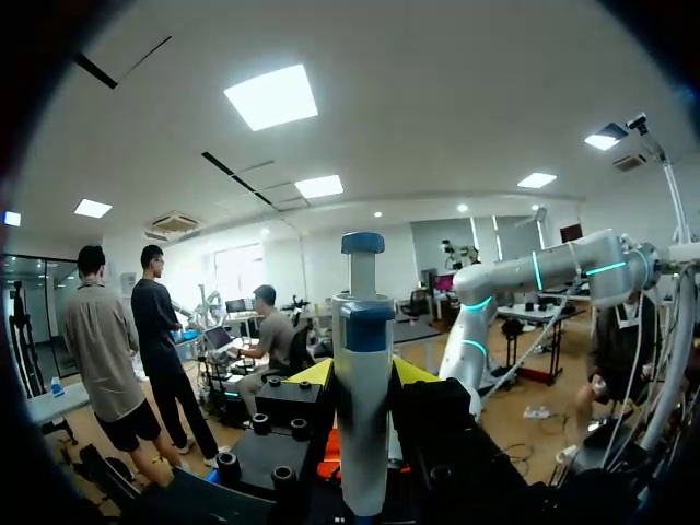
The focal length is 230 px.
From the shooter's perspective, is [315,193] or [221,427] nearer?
[221,427]

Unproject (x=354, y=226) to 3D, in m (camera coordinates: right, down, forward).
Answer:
(-0.131, -1.054, 5.217)

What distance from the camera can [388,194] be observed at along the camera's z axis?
3.778 meters

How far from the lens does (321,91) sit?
1.303 metres

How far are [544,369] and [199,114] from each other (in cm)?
415.8

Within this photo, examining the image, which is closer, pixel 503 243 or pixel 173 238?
pixel 173 238

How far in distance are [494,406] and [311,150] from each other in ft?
10.045

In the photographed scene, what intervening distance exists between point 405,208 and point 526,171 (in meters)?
2.389

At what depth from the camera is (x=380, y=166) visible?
273.5 cm

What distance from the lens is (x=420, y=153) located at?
2433 millimetres

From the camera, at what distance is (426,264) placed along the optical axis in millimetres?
5383

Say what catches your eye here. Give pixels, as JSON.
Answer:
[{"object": "pipette", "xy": [362, 372]}]

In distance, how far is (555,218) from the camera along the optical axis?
15.306ft

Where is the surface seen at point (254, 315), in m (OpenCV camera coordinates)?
(-2.486, 0.988, 4.976)

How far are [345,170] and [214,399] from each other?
9.977 feet

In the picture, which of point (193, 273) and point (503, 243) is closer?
point (193, 273)

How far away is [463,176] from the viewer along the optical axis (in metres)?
3.133

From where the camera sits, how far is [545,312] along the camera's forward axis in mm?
1760
